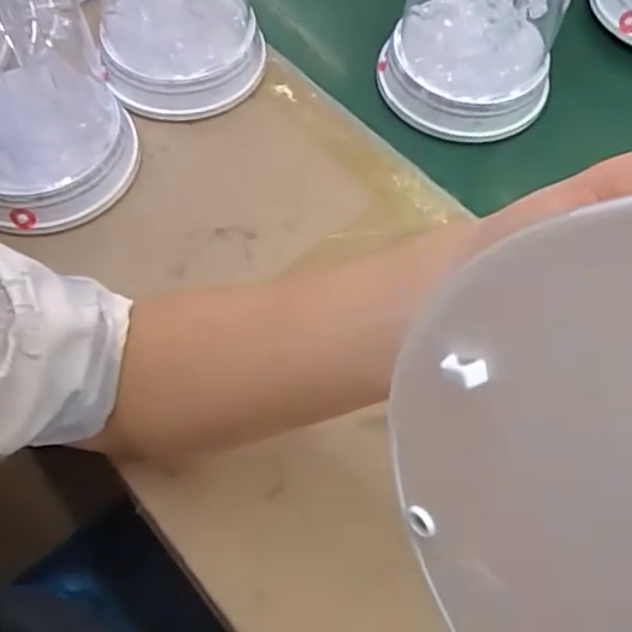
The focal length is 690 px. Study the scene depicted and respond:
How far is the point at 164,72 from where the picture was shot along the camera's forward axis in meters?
0.568

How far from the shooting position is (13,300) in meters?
0.311

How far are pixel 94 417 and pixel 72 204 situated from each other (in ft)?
0.720

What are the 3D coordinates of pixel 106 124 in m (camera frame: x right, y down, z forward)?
(-0.170, -0.156, 0.547)

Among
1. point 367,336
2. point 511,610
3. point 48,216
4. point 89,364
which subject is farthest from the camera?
point 48,216

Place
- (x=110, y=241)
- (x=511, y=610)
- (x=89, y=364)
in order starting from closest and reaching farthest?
(x=511, y=610) → (x=89, y=364) → (x=110, y=241)

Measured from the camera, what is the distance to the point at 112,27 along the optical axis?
575 millimetres

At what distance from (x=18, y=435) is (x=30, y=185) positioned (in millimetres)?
239

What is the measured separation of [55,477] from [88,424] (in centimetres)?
71.0

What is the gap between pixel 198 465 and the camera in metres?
0.458

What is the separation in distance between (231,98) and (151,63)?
74 mm

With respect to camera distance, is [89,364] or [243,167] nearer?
[89,364]

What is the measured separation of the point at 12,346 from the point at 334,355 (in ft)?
0.483

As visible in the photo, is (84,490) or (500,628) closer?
(500,628)

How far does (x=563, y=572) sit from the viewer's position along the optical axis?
139mm

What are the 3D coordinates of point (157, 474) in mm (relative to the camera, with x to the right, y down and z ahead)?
(-104, 103, 452)

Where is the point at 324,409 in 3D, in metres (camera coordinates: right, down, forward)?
(0.003, 0.041, 0.311)

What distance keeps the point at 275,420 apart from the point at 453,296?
21.9 cm

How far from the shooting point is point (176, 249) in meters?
0.572

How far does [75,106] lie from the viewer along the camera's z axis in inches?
21.31

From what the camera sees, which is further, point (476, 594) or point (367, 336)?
point (367, 336)

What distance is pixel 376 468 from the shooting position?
47.6 cm

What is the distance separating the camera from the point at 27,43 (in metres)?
0.484
